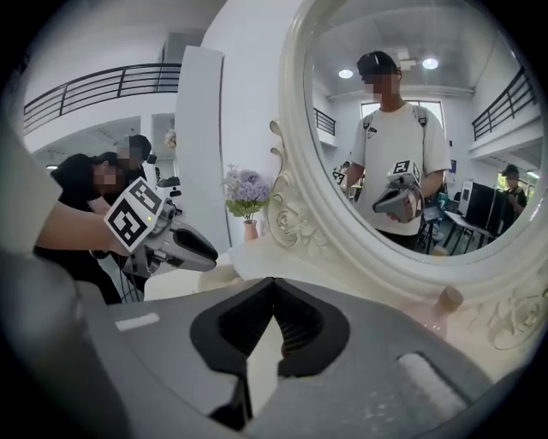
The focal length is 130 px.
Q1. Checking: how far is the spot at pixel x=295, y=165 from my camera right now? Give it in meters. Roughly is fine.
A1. I'd say 0.24 meters.

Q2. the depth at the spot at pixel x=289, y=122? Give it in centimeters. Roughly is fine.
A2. It's about 22 centimeters away.

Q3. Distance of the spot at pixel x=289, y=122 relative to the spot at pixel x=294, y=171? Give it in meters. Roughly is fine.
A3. Straight line: 0.10 meters.

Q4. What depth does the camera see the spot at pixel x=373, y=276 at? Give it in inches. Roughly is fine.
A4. 6 inches.

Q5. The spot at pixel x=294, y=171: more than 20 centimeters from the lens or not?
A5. Yes

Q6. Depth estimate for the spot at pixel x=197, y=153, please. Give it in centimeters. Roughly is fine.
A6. About 62 centimeters from the camera.

